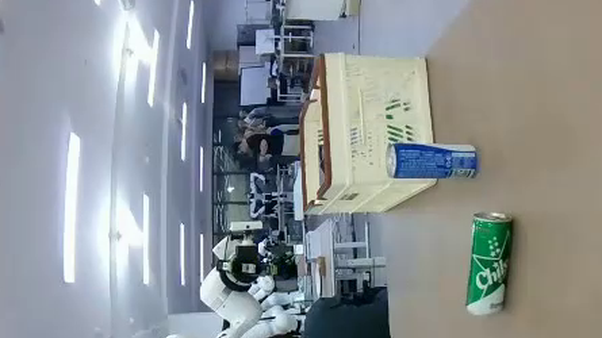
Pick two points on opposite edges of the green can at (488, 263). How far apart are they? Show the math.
Physical size: about 5.3 cm
Endpoints: (470, 262), (509, 265)
Apparent size = sqrt((509 - 470)^2 + (265 - 262)^2) = 39 px
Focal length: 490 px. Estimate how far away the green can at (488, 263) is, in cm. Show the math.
Depth = focal length * physical size / apparent size = 490 * 5.3 / 39 = 66.6 cm
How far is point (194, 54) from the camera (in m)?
5.022
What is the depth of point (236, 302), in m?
1.240
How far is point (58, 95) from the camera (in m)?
2.694
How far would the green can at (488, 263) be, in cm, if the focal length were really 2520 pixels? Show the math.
Depth = focal length * physical size / apparent size = 2520 * 5.3 / 39 = 342.5 cm
